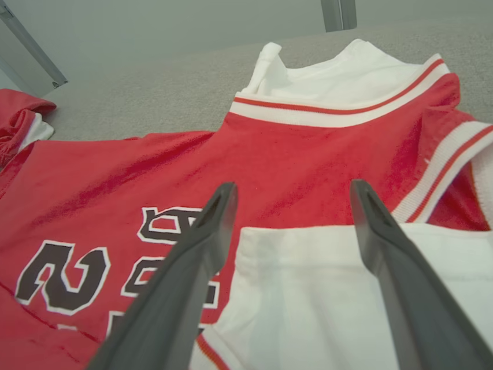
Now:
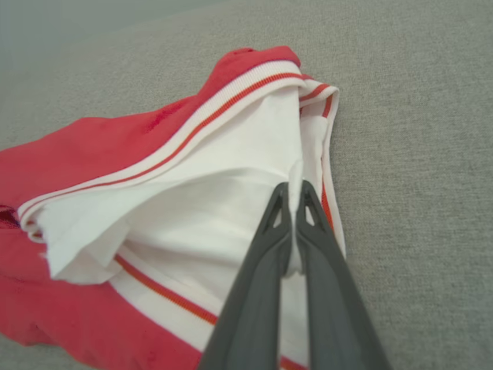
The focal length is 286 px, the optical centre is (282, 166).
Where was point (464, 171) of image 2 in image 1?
out of view
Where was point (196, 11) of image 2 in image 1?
[304, 43]
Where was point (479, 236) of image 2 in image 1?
out of view
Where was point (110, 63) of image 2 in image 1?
[215, 93]
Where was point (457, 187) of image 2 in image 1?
out of view
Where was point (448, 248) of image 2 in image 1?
out of view
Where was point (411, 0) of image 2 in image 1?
out of view
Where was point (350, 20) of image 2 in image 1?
out of view
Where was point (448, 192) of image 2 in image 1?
out of view
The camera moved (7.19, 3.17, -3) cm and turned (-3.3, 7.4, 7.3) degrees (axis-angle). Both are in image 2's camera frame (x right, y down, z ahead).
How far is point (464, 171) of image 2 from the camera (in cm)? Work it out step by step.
In image 1: out of view, so can't triangulate
Depth ≈ 13.6 cm
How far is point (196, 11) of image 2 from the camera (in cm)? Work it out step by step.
In image 1: (304, 43)
Lens distortion: small
Without the rotation = (304, 43) rotated by (3.3, -7.4, -7.3) degrees = (250, 23)
Parallax in x = 250 − 196 = 54 px
Pixels from centre = 250 − 282 = -32 px
Depth = (focal length × move right − pixels from centre × move ahead) / parallax = (286 × 7.19 − (-32) × (-3)) / 54 = (2056.34 − 96) / 54 = 1960.34 / 54 = 36.3 cm
